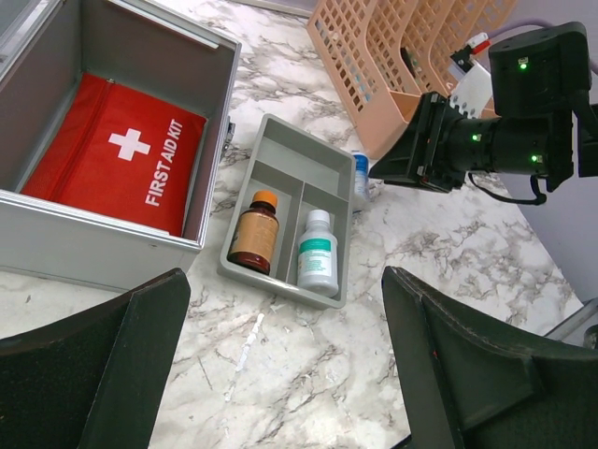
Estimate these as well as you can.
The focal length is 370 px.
The camera sees the brown bottle @ (254, 234) at a depth of 36.7cm.
The nearer to the camera, of the white bottle @ (318, 253) and the surface at (127, 170), is the surface at (127, 170).
The image puts the surface at (31, 228) at a depth of 23.7cm.
Looking through the camera, the surface at (506, 168) is about 35.7cm away.
In this image, the depth of the surface at (362, 369) is roughly 40.5cm.
From where the picture was taken, the surface at (200, 33) is about 37.3cm away.
Measured point to point, the surface at (31, 228) and the white bottle @ (318, 253) are 25.4cm apart.
